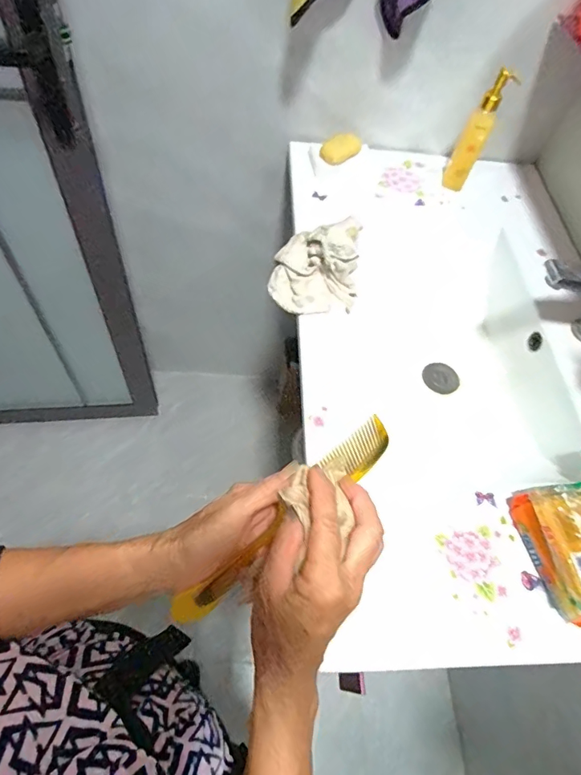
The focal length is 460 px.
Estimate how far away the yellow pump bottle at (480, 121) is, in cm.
71.6
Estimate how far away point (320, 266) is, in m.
0.600
